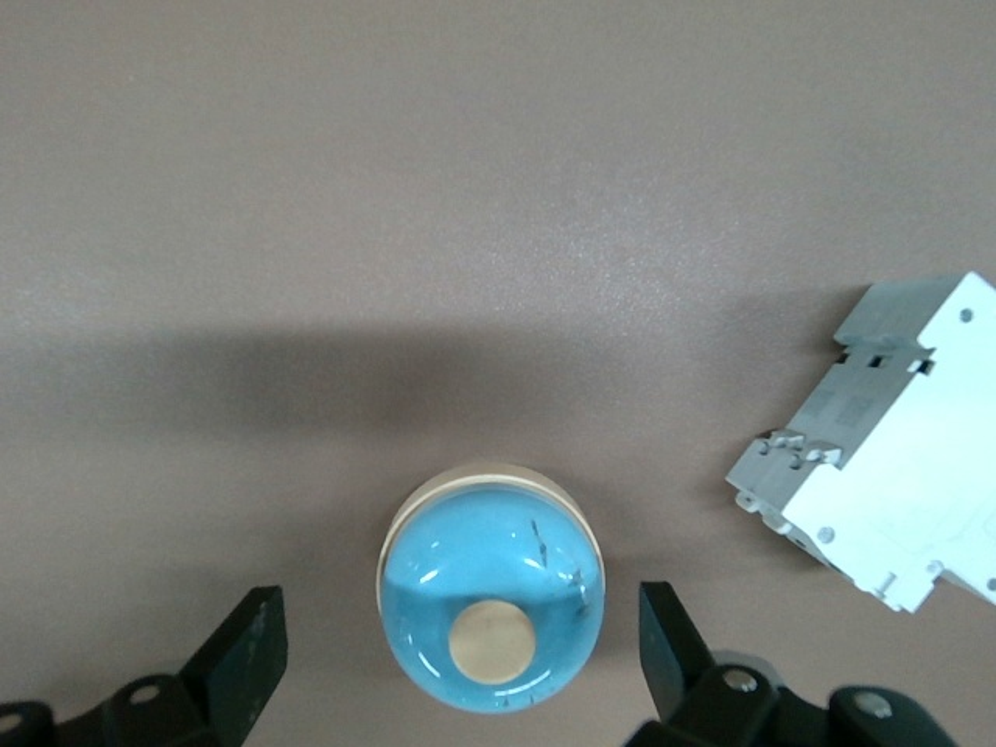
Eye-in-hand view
Based on this wrist cam shot, is the white plastic circuit breaker seen at (x=887, y=469) left of where the TCP is now?
1) No
2) Yes
1) No
How much higher or lower than the tool line is the white plastic circuit breaker seen at (x=887, y=469), as seen by the wrist camera?
1) up by 4.0 centimeters
2) down by 4.0 centimeters
1) up by 4.0 centimeters
